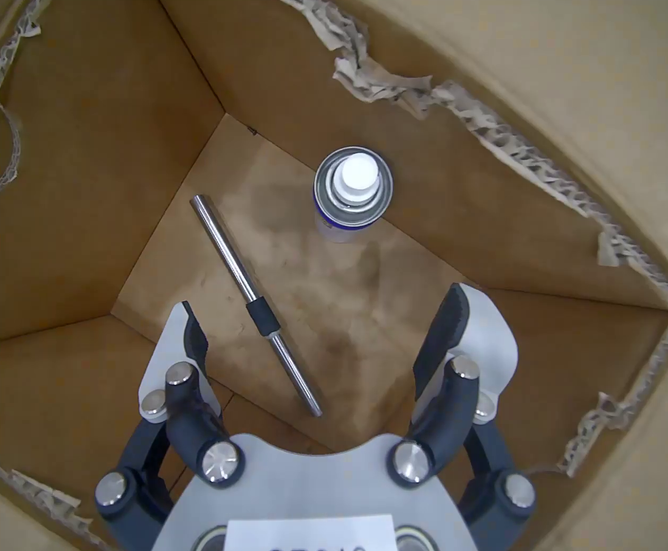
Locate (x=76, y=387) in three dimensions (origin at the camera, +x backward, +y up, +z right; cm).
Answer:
(-15.8, -7.5, -17.1)

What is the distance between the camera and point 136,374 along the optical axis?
0.654 feet

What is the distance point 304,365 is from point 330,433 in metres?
0.073

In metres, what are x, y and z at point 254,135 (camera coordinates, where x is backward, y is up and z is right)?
(-0.222, 0.123, -0.071)

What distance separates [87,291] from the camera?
197 millimetres

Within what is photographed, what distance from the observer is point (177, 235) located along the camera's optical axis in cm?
22.8

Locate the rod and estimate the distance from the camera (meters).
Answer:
[255, 303], 0.221 meters

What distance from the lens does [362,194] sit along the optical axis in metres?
0.125

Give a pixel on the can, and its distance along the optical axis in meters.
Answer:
[354,193], 0.125 meters

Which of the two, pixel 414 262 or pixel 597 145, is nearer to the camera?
pixel 597 145

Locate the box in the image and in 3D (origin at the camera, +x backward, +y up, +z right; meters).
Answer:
(103,171), at (-0.152, 0.066, -0.147)

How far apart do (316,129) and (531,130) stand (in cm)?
11.5

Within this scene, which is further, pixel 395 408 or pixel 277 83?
pixel 395 408

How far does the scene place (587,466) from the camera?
0.101m

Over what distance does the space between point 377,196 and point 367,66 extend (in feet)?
0.194

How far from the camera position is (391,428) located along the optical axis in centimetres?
24.0

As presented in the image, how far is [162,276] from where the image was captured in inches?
9.08

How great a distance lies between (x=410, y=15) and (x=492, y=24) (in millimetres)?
26

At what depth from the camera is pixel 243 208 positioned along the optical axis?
228 millimetres

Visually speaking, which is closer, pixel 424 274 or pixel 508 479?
pixel 508 479
